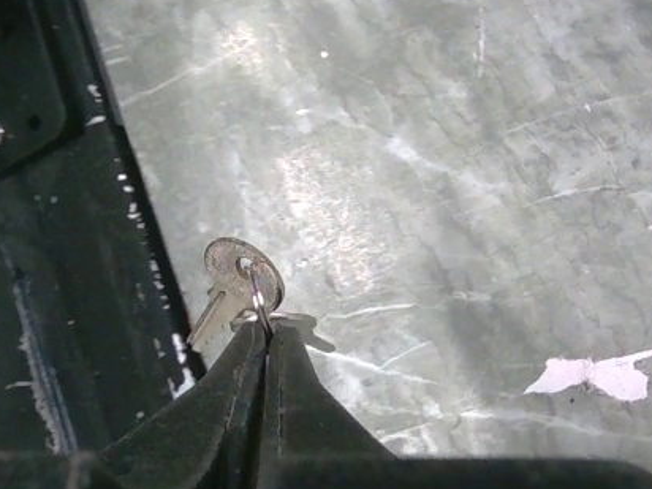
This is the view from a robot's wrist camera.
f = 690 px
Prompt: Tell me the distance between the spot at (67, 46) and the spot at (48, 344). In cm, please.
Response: 12 centimeters

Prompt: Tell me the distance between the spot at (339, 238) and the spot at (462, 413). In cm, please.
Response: 7 centimeters

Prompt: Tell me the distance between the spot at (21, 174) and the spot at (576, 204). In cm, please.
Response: 21 centimeters

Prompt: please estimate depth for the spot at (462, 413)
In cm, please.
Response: 22 centimeters

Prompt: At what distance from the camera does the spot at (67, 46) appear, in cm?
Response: 27 centimeters

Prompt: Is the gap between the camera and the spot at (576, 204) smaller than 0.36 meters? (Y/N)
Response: Y

